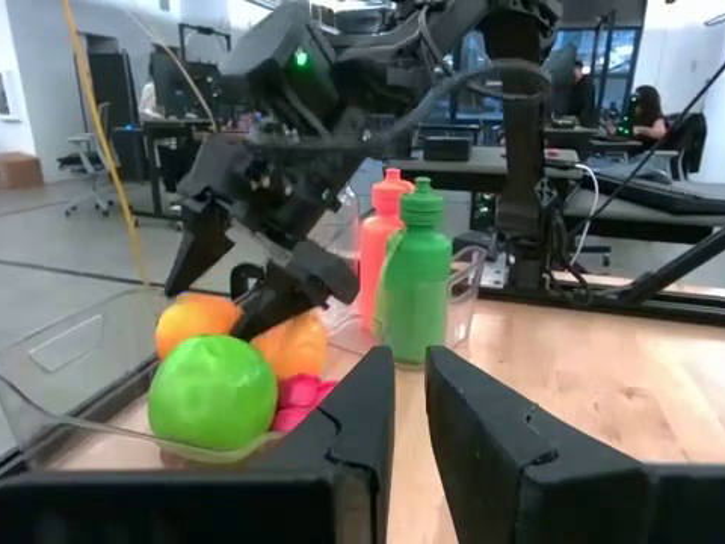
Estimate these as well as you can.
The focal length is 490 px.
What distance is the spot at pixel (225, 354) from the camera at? around 29 cm
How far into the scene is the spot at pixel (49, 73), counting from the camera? around 530 cm
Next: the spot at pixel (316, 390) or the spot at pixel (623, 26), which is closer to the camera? the spot at pixel (316, 390)
